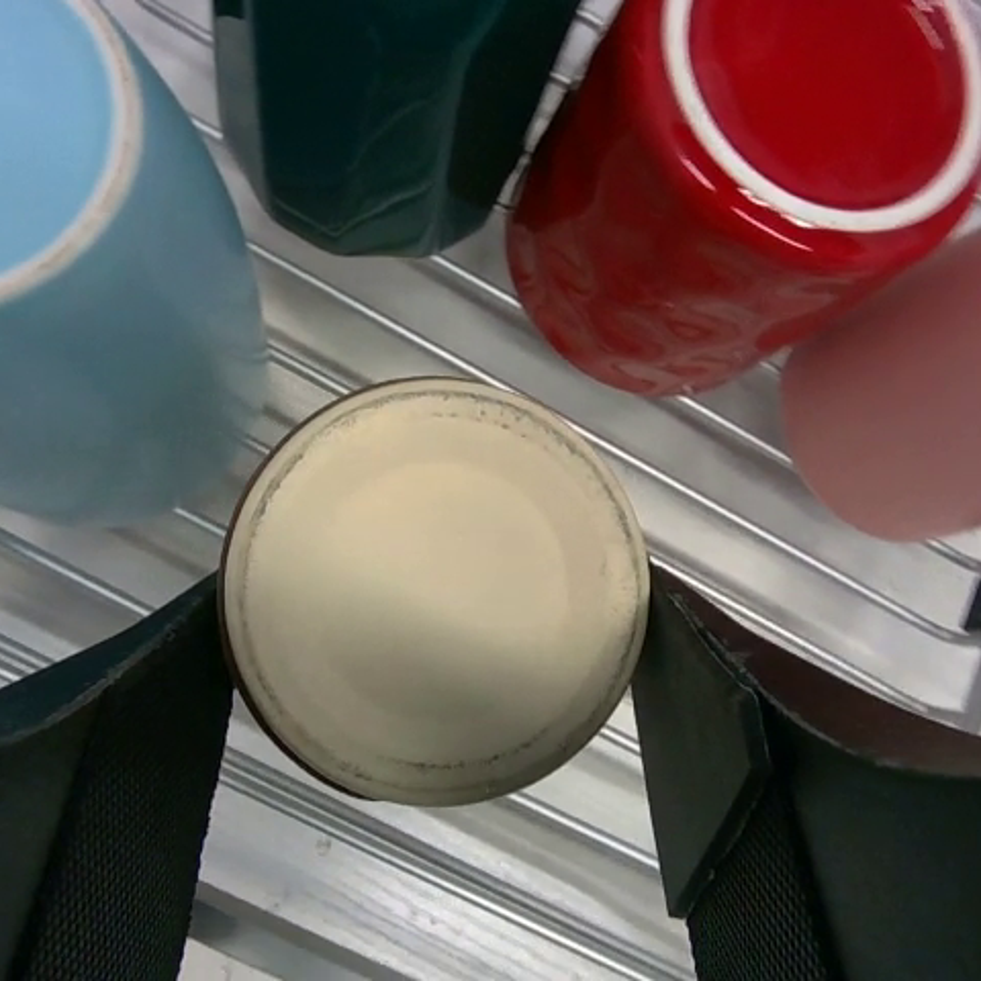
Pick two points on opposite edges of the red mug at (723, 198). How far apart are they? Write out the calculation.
Real size: about 10.2 cm
Edges: (520, 198), (973, 198)
Apparent size = 973 - 520 = 453 px
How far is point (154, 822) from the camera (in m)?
0.113
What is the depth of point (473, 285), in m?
0.272
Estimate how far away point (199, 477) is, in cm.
18.5
